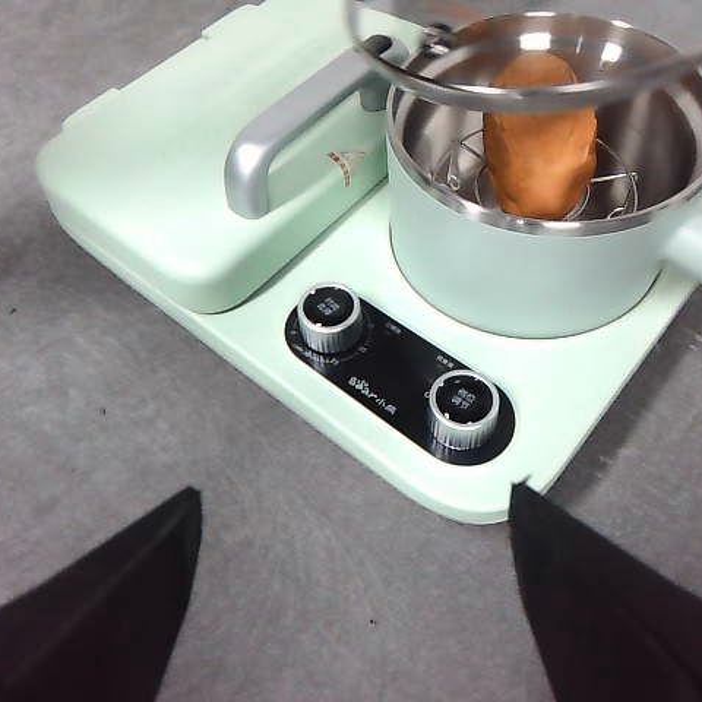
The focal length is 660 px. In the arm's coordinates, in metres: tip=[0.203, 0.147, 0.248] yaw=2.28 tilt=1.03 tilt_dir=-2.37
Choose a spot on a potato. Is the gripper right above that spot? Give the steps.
Potato: at (541, 133)
Where the gripper would land: below the image
Gap right in the image ~ 0.080 m
Gap up in the image ~ 0.220 m
Image right, in the arm's axes = (cos(yaw), sin(yaw)) = (cos(2.28), sin(2.28)) = (-0.651, 0.759)
Image up, in the arm's axes = (-sin(yaw), cos(yaw)) = (-0.759, -0.651)
Move = gap right * image right + gap up * image up = 0.080 * (-0.651, 0.759) + 0.220 * (-0.759, -0.651) = (-0.219, -0.083) m
Goal = tip + move = (0.203, 0.147) + (-0.219, -0.083) = (-0.016, 0.064) m
Distance to move = sqrt((-0.219)**2 + (-0.083)**2) = 0.234 m
Lined up (within 0.02 m)? 0.234 >= 0.02, so no
